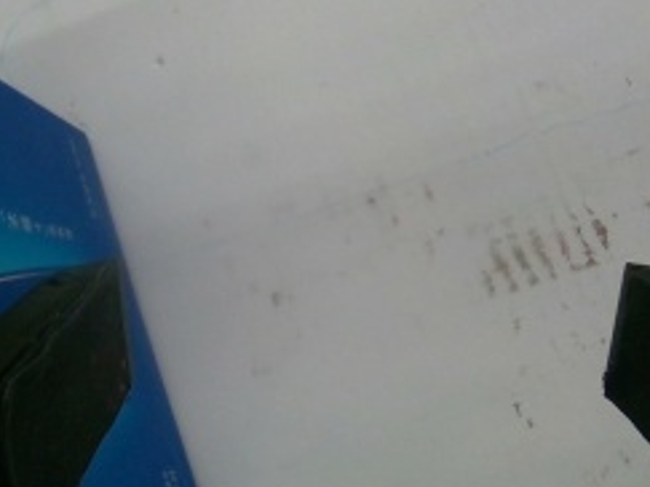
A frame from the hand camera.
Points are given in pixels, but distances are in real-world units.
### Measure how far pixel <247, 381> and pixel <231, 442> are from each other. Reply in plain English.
Best guess: 3.5 cm.

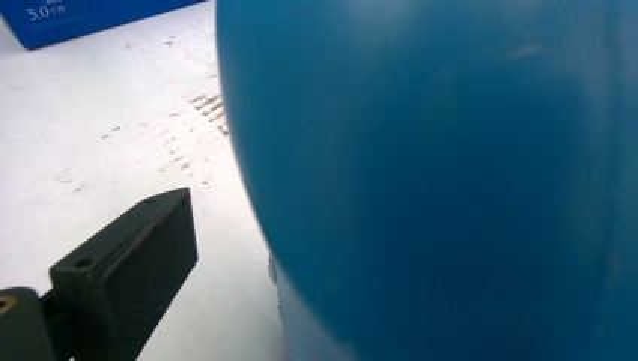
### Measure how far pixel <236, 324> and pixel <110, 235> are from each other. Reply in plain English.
Best guess: 11.1 cm.

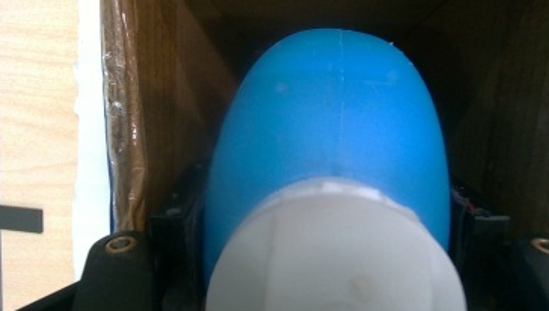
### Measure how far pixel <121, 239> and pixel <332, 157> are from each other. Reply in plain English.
Best guess: 4.7 cm.

